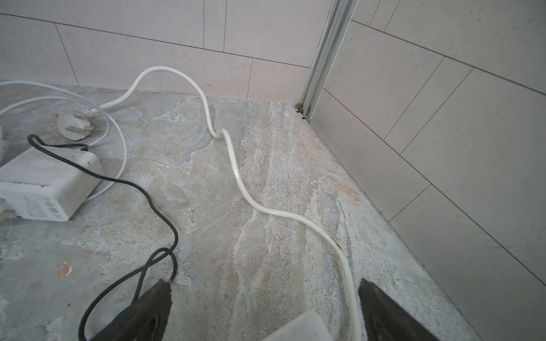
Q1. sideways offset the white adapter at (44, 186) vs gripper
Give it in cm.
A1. Approximately 17.2 cm left.

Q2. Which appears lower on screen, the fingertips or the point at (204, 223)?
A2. In the photo, the fingertips appear lower than the point at (204, 223).

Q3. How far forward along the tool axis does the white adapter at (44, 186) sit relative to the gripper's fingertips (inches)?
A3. 3.0 in forward.

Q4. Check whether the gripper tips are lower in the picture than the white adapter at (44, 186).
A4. Yes.

